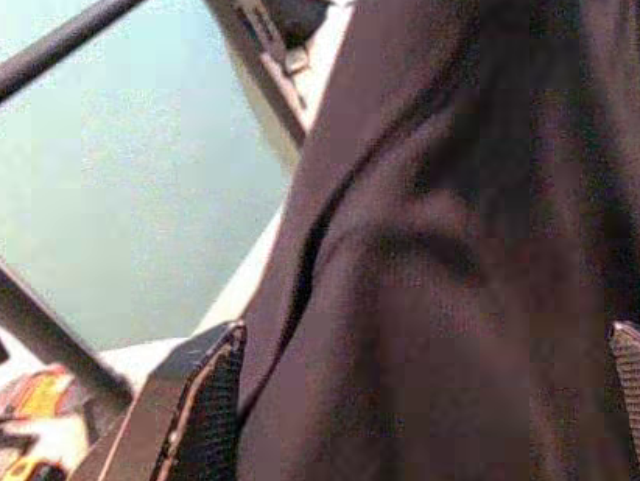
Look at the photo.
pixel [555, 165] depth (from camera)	12.7 cm
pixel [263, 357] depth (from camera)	10.3 cm
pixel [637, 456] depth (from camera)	9.7 cm
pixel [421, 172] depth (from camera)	10.6 cm
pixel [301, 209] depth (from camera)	10.9 cm
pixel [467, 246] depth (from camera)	11.1 cm
